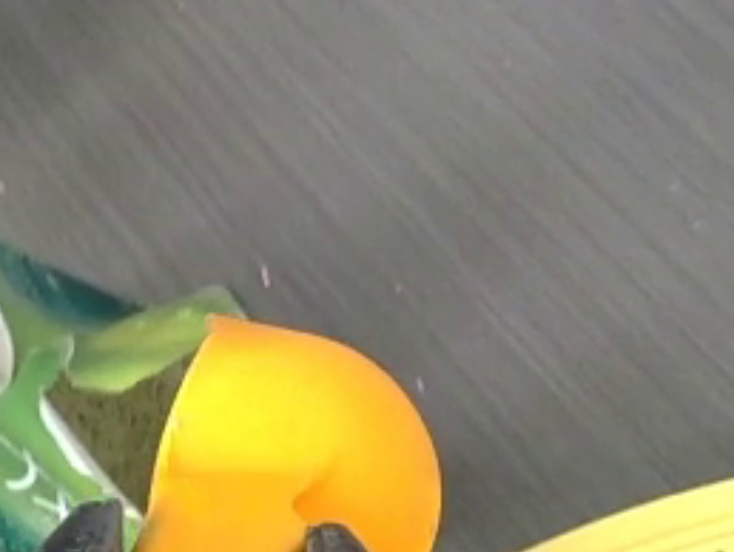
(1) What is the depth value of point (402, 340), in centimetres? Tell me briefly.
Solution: The distance between the lens and point (402, 340) is 53.0 cm.
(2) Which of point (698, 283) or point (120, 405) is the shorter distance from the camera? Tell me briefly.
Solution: Of point (698, 283) and point (120, 405), the lower depth value goes to point (120, 405).
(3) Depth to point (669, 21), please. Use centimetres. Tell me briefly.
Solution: The estimated depth of point (669, 21) from the camera is 57.4 cm.
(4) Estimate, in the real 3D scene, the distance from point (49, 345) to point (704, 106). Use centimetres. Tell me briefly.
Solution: A string stretched from point (49, 345) to point (704, 106) would measure 36.9 cm.
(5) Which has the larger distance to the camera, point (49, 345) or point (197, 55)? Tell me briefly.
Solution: Comparing point (49, 345) with point (197, 55), the object at greater depth is point (197, 55).
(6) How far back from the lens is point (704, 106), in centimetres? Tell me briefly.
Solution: The z-distance from the camera to point (704, 106) is 55.5 cm.
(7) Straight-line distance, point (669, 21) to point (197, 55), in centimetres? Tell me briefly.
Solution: distance from point (669, 21) to point (197, 55) is roughly 23.7 cm
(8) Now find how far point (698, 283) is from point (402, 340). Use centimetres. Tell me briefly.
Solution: Between point (402, 340) and point (698, 283), the distance is 13.4 cm.
